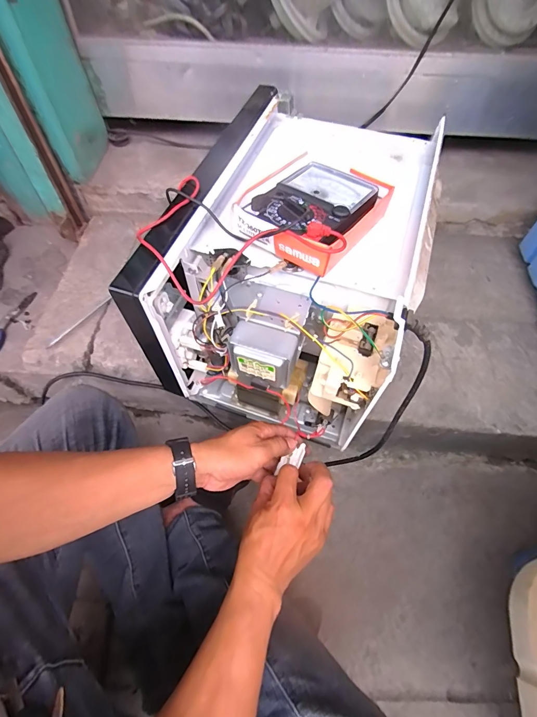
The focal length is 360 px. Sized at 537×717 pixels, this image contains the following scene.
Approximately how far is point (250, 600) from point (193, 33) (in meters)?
0.940

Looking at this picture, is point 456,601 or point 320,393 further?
point 456,601

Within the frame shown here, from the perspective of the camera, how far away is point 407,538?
0.666m

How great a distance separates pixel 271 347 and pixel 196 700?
31.3 cm

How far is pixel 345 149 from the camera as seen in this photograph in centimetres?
53.3

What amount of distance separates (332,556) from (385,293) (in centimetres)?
49.4

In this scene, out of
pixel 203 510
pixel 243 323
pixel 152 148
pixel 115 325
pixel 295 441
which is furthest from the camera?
pixel 152 148

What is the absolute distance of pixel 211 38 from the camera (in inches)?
27.48

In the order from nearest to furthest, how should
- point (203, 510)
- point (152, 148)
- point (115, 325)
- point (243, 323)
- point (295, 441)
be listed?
point (243, 323) → point (295, 441) → point (203, 510) → point (115, 325) → point (152, 148)

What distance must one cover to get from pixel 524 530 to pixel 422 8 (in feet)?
3.235

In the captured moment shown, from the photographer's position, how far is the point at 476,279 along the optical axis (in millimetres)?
705

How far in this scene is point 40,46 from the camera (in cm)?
59.2

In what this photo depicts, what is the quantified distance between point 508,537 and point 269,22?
1.147 meters

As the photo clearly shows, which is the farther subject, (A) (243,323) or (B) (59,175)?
(B) (59,175)

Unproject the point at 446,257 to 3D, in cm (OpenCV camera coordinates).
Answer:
(36.1, -20.5, 72.4)

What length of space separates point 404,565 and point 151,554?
44.3cm

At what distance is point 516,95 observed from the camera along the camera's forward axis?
69.2 centimetres

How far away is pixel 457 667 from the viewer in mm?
579

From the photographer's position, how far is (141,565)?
1.726ft

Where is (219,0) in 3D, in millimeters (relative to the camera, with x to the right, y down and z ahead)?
(-86, -632, 633)

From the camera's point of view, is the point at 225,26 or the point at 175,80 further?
the point at 175,80

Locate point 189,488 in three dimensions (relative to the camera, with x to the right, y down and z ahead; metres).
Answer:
(-0.088, 0.146, 0.402)

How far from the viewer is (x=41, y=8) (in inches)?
22.90
